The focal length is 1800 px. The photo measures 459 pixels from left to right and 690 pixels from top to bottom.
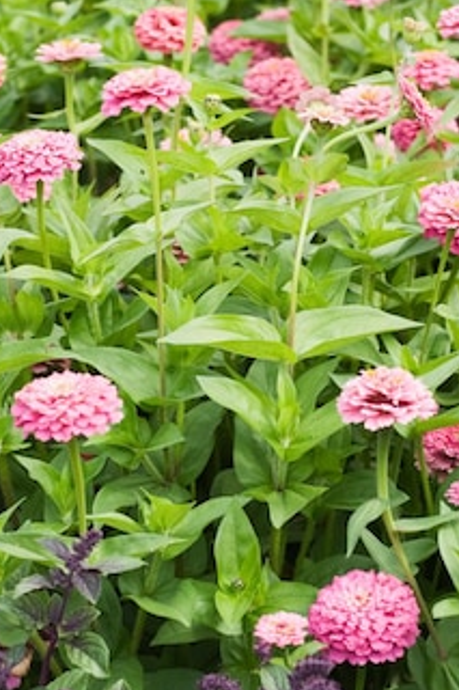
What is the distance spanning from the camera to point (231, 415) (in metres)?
2.38

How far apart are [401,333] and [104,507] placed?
21.6 inches

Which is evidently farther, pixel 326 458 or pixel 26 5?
pixel 26 5

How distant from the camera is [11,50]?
332 centimetres

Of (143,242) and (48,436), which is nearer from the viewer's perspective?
(48,436)

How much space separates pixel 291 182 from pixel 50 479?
484mm

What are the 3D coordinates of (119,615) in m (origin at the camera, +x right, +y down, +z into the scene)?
(-0.13, 0.33, 2.17)

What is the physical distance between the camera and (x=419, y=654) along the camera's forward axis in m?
2.09

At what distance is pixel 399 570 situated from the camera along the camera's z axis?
2.08m

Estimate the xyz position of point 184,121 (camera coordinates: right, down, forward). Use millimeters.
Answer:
(-74, -366, 2984)

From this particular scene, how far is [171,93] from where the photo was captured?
221 centimetres

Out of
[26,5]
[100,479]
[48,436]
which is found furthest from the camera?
[26,5]

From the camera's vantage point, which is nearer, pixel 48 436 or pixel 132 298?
pixel 48 436

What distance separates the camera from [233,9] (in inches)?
155

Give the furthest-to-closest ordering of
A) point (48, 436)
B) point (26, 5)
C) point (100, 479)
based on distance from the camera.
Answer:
point (26, 5), point (100, 479), point (48, 436)

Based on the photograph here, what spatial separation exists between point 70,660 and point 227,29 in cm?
177

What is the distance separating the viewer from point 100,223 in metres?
2.53

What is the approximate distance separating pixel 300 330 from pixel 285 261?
276 millimetres

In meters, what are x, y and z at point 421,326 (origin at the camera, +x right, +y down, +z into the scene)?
(0.26, -0.02, 2.41)

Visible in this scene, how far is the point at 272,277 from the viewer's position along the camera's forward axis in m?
2.32

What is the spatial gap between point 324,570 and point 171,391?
293 millimetres

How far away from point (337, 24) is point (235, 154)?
1.07 meters

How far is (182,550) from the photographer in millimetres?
2081
